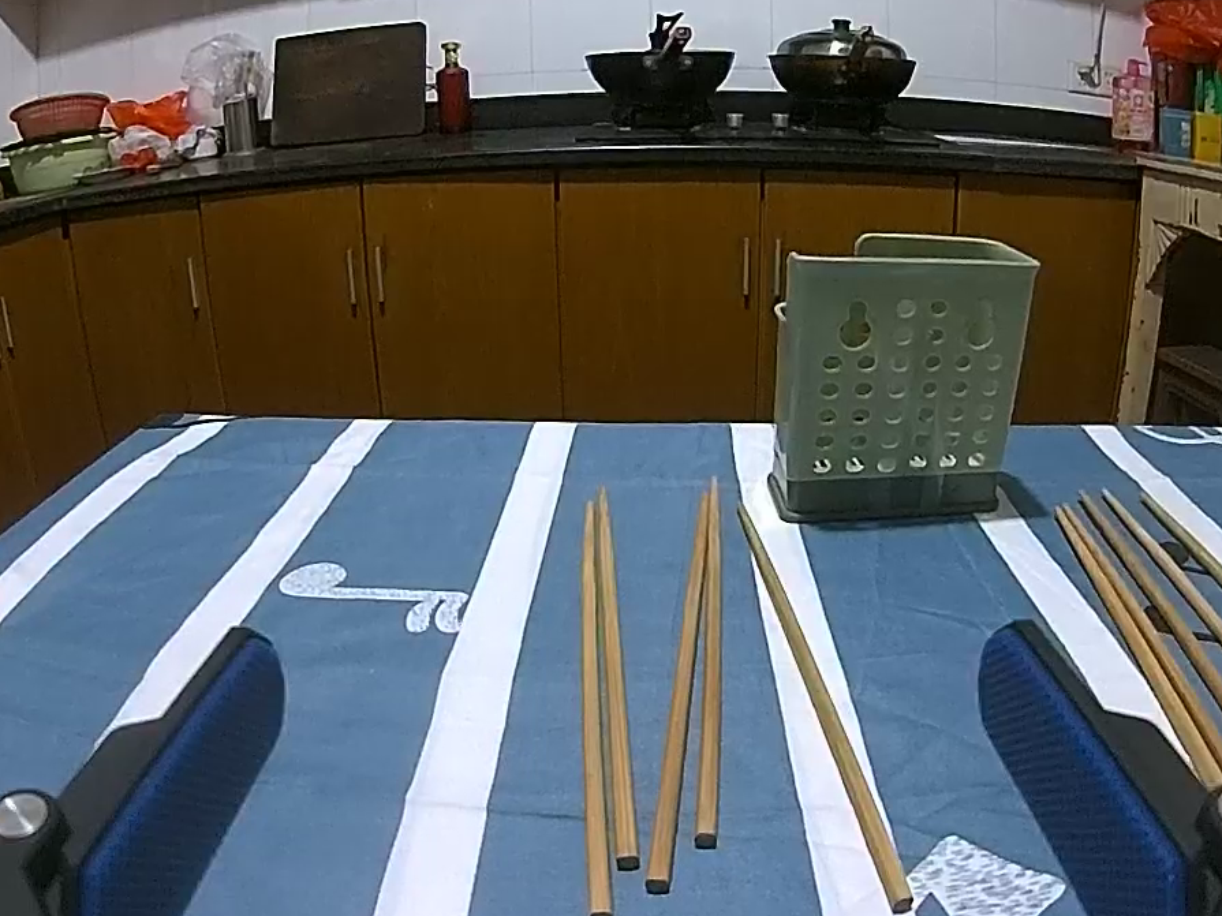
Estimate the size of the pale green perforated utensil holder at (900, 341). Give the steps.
Actual size: about 15.7 cm
Opposite edges: (898, 517), (909, 234)
Size in pixels = sqrt((909 - 898)^2 + (517 - 234)^2) = 283 px
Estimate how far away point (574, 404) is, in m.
1.667
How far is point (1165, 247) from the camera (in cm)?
134.2
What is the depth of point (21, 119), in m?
1.693
